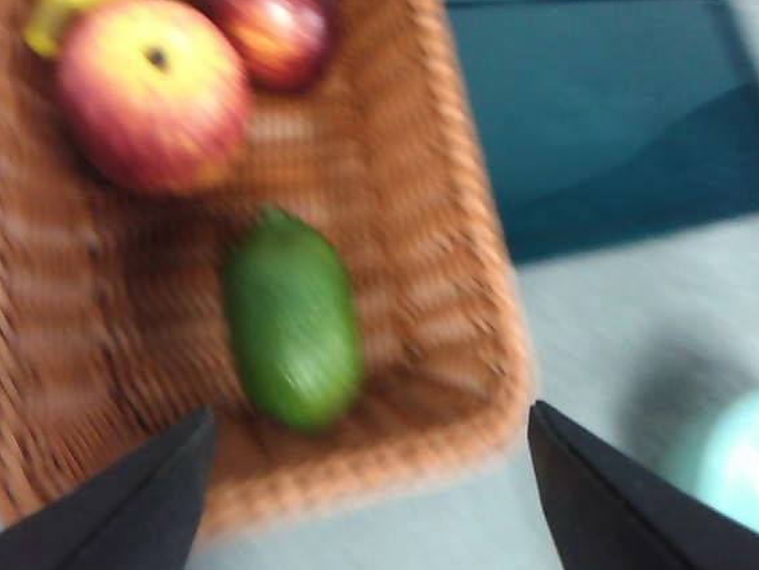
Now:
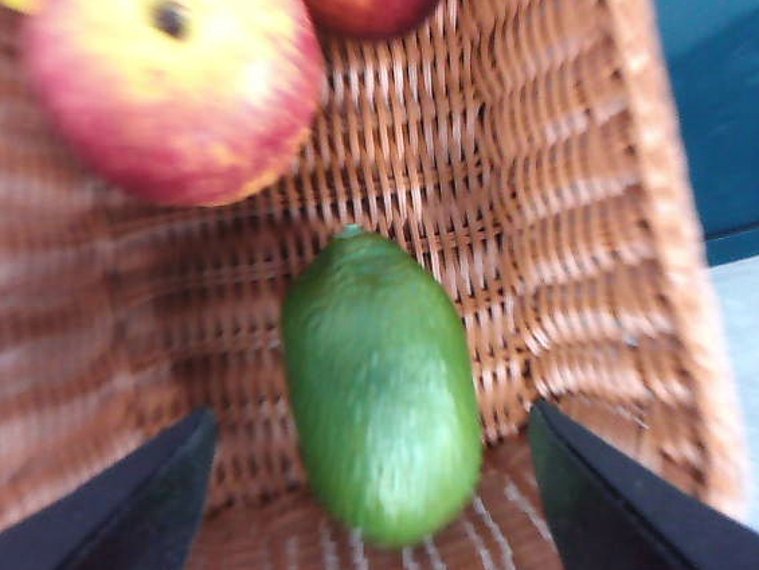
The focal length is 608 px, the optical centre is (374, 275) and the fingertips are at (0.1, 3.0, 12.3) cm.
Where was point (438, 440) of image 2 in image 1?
[331, 343]
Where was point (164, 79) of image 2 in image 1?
[151, 93]
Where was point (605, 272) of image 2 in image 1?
[440, 249]
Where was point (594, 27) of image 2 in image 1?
[425, 89]
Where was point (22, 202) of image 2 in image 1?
[37, 185]
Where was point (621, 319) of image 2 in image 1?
[453, 282]
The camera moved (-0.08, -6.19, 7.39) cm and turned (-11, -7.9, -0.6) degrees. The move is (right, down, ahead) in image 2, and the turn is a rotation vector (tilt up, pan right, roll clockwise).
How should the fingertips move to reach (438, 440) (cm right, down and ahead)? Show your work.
Match in image 1: (331, 343)
Lens distortion: small
Without the rotation = (331, 343) rotated by (11, 7.9, 0.6) degrees = (415, 226)
Disparity in y = 226 - 440 = -214 px
Pixels from centre = 226 - 275 = -49 px
Depth = (focal length * move down - pixels from centre * move ahead) / disparity = (608 * (-6.19) - (-49) * 7.39) / (-214) = (-3763.52 - (-362.11)) / (-214) = -3401.41 / (-214) = 15.9 cm
Right of the camera = (x - centre x) * depth / focal length = (438 - 374) * 15.9 / 608 = 1.7 cm
Down from the camera = (y - centre y) * depth / focal length = (440 - 275) * 15.9 / 608 = 4.3 cm
From the fingertips = (right, down, depth) - fingertips = (1.7, 4.3, 15.9) - (0.1, 3.0, 12.3) = (1.6, 1.3, 3.6) cm
Would closing now pinch that exact spot? no
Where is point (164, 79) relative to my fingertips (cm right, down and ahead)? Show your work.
Match in image 1: (151, 93)
Lens distortion: small
Without the rotation = (151, 93) rotated by (11, 7.9, 0.6) degrees = (231, -35)
Disparity in y = -35 - 79 = -114 px
Pixels from centre = -35 - 275 = -310 px
Depth = (focal length * move down - pixels from centre * move ahead) / disparity = (608 * (-6.19) - (-310) * 7.39) / (-114) = (-3763.52 - (-2290.9)) / (-114) = -1472.62 / (-114) = 12.9 cm
Right of the camera = (x - centre x) * depth / focal length = (164 - 374) * 12.9 / 608 = -4.5 cm
Down from the camera = (y - centre y) * depth / focal length = (79 - 275) * 12.9 / 608 = -4.2 cm
From the fingertips = (right, down, depth) - fingertips = (-4.5, -4.2, 12.9) - (0.1, 3.0, 12.3) = (-4.6, -7.2, 0.6) cm
Would closing now pinch that exact spot? no
